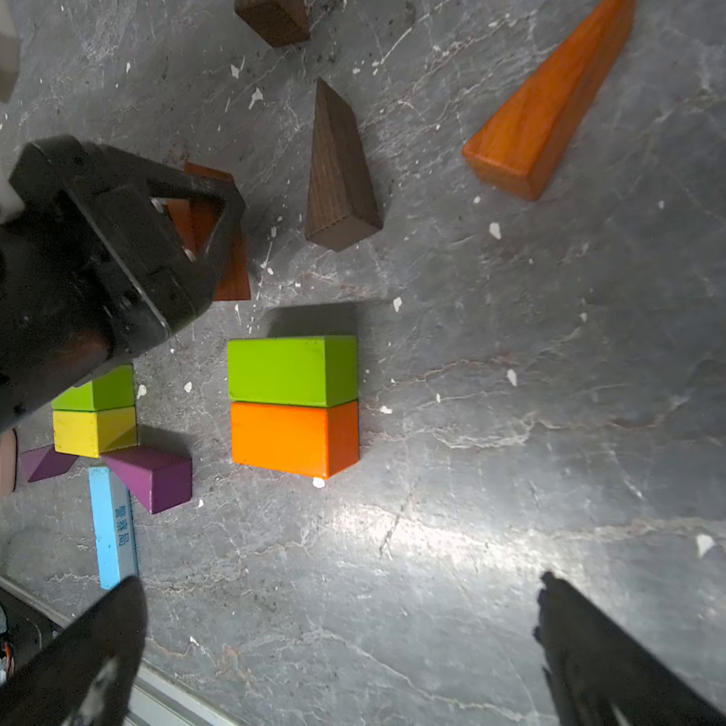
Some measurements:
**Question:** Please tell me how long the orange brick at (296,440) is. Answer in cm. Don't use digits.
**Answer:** Six centimetres

